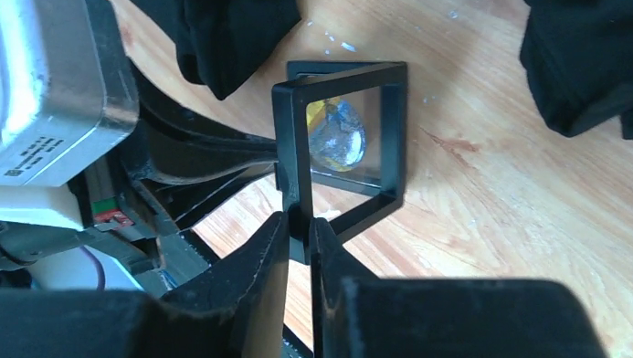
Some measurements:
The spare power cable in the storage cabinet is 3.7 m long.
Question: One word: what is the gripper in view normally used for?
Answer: Grasping

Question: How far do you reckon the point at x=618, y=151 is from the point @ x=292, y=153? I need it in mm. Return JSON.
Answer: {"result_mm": 128}

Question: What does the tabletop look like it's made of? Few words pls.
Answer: Light-colored wood

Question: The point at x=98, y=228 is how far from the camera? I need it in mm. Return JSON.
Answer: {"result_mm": 135}

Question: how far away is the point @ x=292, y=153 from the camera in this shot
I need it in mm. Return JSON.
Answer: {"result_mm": 141}

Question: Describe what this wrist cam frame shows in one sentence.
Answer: A black gripper is at a black square frame with a clear, shiny piece inside, above a light wooden surface with dark fabric near the top, and another robot arm or gripper comes in from the left.

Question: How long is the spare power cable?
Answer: 3.7 m

